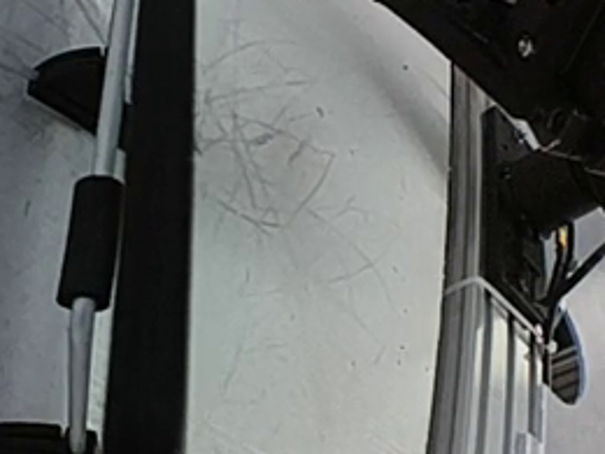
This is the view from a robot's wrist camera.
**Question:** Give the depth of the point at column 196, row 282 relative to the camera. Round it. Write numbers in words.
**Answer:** Thirty-five centimetres.

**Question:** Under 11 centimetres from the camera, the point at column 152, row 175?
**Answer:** Yes.

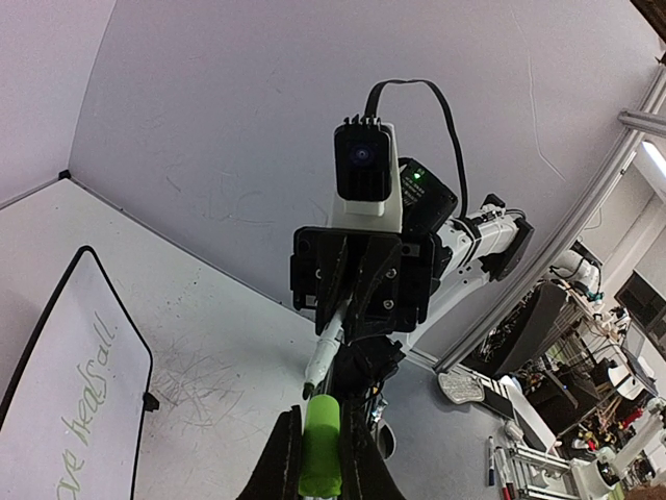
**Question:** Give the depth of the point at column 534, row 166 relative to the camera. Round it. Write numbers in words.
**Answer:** Fifty-eight centimetres.

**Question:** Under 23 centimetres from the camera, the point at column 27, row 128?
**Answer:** No.

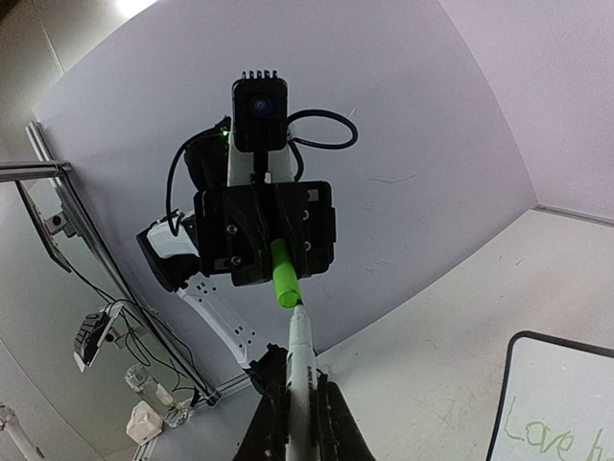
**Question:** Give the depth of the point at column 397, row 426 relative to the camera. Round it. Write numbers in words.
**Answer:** Forty-five centimetres.

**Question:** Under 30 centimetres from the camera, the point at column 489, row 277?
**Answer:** No.

